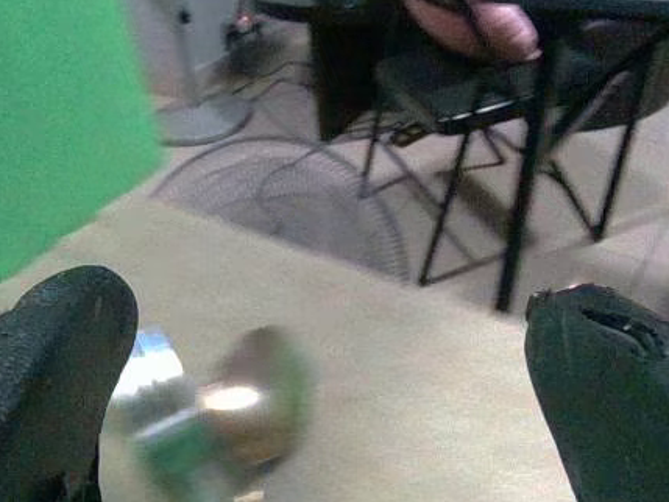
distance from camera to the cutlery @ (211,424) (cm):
23
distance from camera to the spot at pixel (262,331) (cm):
26
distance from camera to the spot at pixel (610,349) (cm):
8
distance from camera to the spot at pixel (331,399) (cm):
25
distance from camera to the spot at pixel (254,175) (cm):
80
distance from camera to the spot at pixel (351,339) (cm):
27
